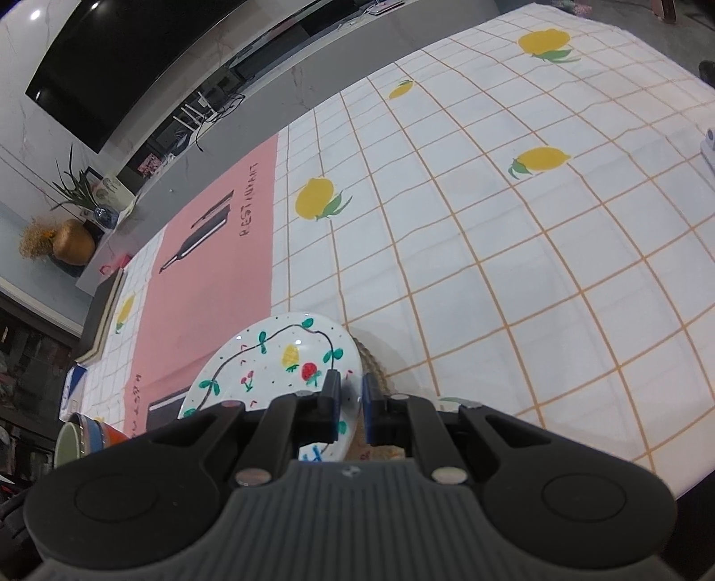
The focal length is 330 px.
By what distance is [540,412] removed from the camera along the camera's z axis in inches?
5.57

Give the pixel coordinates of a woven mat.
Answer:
(373, 367)

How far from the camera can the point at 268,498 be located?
0.049 metres

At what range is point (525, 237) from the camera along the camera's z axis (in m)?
0.188

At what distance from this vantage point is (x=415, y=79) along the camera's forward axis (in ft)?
1.160

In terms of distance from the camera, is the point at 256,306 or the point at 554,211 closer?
the point at 554,211

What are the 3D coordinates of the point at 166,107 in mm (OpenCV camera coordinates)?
(-974, -1017, 1348)

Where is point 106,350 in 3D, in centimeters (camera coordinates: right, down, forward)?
(-46.4, 9.2, 50.4)

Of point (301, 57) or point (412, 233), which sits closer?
point (412, 233)

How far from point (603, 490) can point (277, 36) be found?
1.838m

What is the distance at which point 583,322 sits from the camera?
14.8 centimetres

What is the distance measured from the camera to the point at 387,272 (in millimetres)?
234

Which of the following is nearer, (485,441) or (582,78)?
(485,441)

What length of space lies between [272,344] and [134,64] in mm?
1720

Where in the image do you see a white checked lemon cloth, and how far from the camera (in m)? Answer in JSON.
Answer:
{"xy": [491, 223], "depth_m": 0.207}

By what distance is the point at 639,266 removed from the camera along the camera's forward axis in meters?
0.138

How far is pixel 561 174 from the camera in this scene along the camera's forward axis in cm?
19.1

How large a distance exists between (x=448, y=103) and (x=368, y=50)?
3.861 ft

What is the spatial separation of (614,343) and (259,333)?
0.206m
